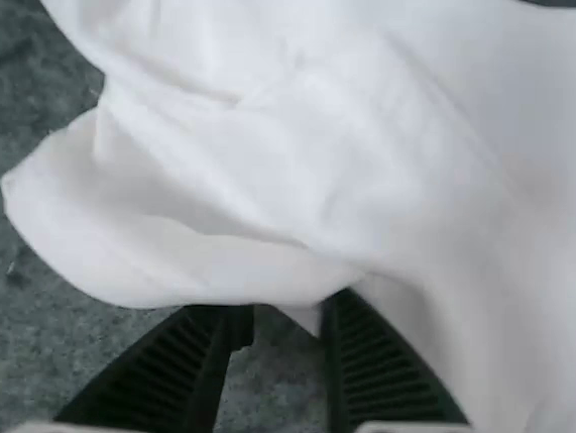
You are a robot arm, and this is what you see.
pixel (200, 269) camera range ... 11.9 centimetres
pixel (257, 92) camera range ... 11.1 centimetres
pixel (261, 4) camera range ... 10.4 centimetres
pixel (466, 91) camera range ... 11.6 centimetres
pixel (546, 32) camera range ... 11.9 centimetres
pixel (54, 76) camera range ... 10.7 centimetres
